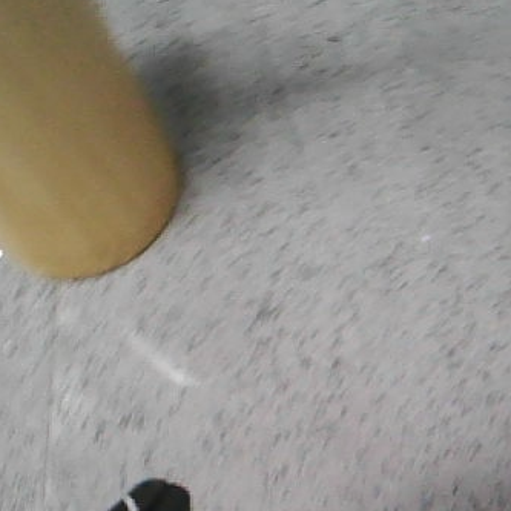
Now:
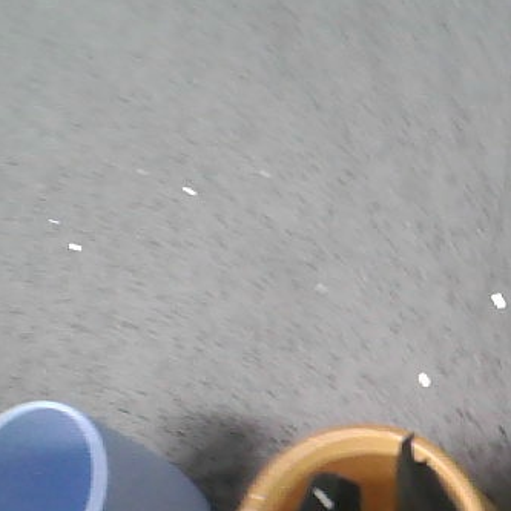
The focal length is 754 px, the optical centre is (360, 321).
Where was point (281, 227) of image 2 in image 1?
out of view
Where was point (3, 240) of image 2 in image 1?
out of view
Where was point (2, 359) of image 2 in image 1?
out of view
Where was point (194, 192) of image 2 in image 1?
out of view
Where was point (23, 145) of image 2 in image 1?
out of view
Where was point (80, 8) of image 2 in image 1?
out of view
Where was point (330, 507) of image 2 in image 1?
on the gripper
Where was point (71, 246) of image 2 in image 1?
out of view
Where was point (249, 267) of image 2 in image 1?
out of view
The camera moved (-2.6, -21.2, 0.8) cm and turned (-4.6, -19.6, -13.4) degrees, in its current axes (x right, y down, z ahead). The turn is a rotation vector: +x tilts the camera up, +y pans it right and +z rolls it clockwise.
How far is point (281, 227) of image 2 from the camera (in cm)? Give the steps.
Match in image 1: out of view, so can't triangulate
Depth by eye ≈ 45.2 cm
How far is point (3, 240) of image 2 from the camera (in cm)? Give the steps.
Match in image 1: out of view, so can't triangulate
Depth by eye ≈ 53.7 cm
